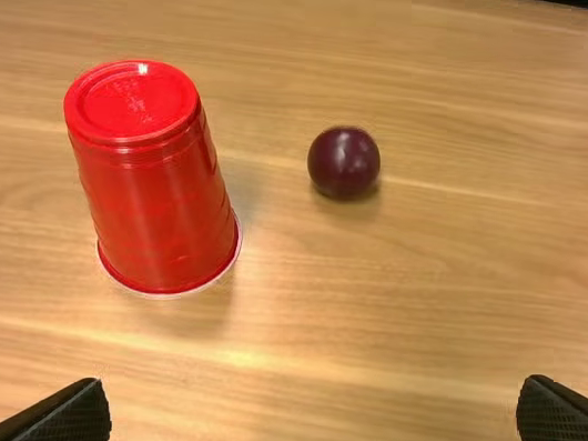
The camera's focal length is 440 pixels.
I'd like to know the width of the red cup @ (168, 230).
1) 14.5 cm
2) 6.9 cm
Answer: 2) 6.9 cm
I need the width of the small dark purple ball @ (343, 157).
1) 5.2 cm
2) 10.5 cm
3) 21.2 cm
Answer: 1) 5.2 cm
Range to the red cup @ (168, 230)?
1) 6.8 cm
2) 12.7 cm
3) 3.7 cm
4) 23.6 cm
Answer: 4) 23.6 cm
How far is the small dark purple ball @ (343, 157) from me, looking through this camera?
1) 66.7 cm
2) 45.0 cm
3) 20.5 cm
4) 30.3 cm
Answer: 4) 30.3 cm
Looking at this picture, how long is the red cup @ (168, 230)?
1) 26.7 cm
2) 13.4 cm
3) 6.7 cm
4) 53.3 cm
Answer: 2) 13.4 cm
